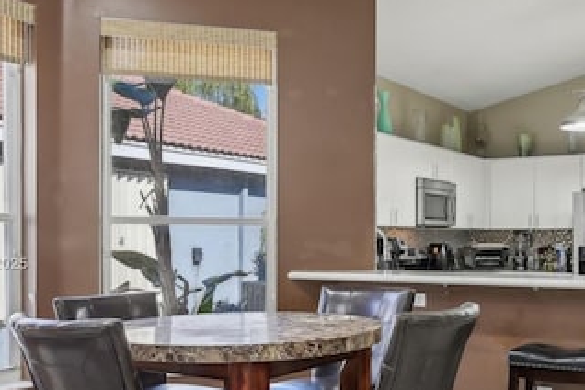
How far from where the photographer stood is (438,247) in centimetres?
730

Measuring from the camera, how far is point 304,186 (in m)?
3.99

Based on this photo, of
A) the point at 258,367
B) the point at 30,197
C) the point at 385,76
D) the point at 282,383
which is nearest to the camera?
the point at 258,367

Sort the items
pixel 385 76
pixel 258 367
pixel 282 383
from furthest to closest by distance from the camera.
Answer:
pixel 385 76
pixel 282 383
pixel 258 367

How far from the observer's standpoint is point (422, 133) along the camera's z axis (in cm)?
694

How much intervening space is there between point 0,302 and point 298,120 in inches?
70.7

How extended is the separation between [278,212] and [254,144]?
42 centimetres

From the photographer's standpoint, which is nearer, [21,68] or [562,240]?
[21,68]

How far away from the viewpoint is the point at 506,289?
132 inches

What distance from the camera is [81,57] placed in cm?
388

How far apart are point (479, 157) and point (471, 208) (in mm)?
853

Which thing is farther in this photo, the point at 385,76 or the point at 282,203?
the point at 385,76

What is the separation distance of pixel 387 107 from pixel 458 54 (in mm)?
834

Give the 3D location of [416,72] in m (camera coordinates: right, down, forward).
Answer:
(1.19, -1.16, 6.70)

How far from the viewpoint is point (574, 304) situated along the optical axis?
3.15 m

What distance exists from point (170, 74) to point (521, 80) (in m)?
4.68

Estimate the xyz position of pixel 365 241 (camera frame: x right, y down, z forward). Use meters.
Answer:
(0.42, 0.27, 4.01)

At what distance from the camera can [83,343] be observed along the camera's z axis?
5.98 ft

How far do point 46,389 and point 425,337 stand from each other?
106cm

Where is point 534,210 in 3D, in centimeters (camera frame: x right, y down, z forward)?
(263, 16, 736)

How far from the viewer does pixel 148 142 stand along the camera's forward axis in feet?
13.3

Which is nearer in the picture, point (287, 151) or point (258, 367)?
point (258, 367)

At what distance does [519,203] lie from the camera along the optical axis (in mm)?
7480
